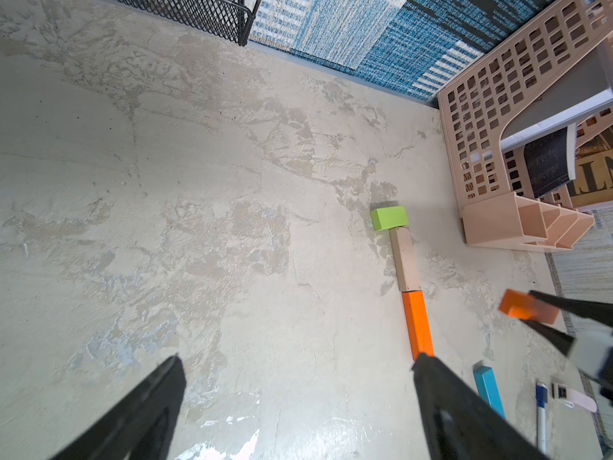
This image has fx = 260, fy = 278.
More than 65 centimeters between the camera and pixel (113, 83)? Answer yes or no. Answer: No.
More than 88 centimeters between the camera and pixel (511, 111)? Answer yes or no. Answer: No.
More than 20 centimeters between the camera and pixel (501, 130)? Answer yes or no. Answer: Yes.
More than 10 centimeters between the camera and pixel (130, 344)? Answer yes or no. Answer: Yes.
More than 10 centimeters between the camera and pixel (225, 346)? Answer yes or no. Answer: Yes.
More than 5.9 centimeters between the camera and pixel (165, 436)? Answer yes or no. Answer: Yes.
